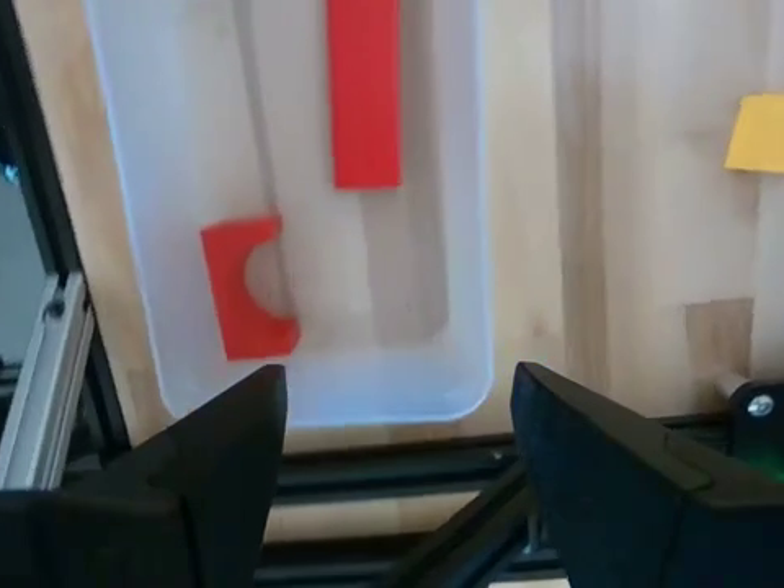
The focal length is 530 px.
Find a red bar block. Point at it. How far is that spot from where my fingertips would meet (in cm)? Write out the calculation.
Where the fingertips would meet: at (400, 387), depth ~ 10.9 cm
Red bar block: at (374, 124), depth ~ 23.1 cm
Forward = object depth - fingertip depth = 23.1 - 10.9 = 12.2 cm
Right of the fingertips ~ 0.1 cm
Down from the fingertips ~ -9.3 cm
Total distance = sqrt(forward**2 + right**2 + down**2) = sqrt(12.2**2 + 0.1**2 + (-9.3)**2) = 15.3 cm
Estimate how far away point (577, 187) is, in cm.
24.4
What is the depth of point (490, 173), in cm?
24.6
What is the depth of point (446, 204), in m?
0.251
